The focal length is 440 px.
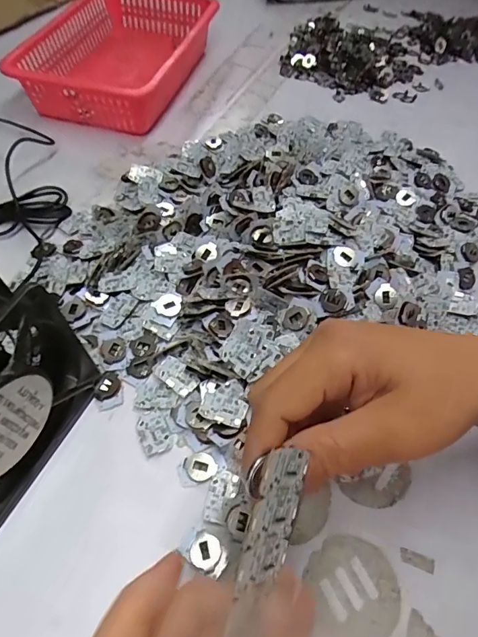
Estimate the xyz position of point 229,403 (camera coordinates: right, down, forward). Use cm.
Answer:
(-0.6, 5.6, 28.7)

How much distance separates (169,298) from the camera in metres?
0.34

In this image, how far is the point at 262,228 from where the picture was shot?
0.35 m

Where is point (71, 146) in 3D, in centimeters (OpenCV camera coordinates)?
(-17.9, -18.4, 46.7)

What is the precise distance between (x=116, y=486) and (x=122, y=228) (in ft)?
0.69

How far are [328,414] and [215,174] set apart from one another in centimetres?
30.7

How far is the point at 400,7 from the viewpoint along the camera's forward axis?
0.70 metres

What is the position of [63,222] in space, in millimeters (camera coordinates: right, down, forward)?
(-161, -88, 404)

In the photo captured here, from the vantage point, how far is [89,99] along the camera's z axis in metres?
0.46

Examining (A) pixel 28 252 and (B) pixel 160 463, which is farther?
(A) pixel 28 252

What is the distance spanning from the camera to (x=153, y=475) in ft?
0.94

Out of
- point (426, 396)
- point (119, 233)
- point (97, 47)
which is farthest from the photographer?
point (97, 47)

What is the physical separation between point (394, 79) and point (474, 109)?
111 millimetres

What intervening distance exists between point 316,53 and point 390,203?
325mm

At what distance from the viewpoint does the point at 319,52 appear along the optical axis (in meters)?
0.59

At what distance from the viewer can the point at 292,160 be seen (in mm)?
416

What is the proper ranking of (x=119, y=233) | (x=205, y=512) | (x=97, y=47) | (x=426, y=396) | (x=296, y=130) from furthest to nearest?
(x=97, y=47), (x=296, y=130), (x=119, y=233), (x=205, y=512), (x=426, y=396)

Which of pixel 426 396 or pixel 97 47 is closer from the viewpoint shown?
pixel 426 396

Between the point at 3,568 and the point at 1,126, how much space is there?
1.447 feet

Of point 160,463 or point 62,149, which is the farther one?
point 62,149

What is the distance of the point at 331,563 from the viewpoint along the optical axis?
258mm

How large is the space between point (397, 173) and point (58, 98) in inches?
14.55

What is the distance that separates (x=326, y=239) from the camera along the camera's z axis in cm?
35.3
